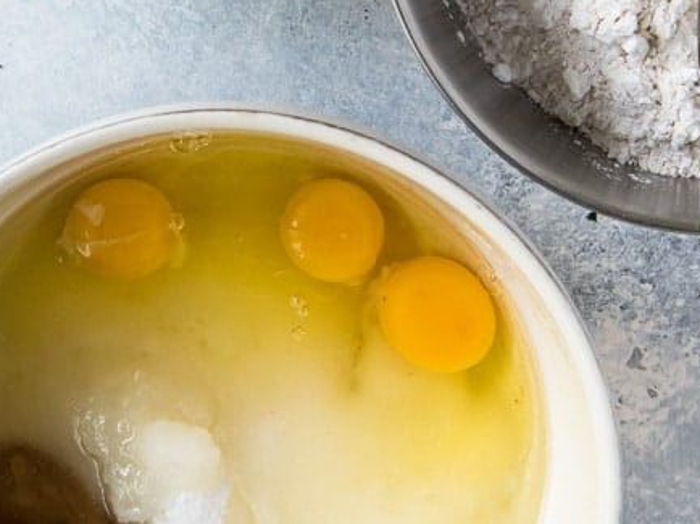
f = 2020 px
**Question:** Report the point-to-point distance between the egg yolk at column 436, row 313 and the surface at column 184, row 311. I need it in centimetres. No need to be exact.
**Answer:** 8

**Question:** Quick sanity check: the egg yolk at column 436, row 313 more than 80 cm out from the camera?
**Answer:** No.

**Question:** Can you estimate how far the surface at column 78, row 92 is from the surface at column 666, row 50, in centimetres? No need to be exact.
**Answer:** 20

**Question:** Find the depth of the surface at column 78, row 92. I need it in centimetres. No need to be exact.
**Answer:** 70

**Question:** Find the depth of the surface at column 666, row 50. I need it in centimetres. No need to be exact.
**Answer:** 65

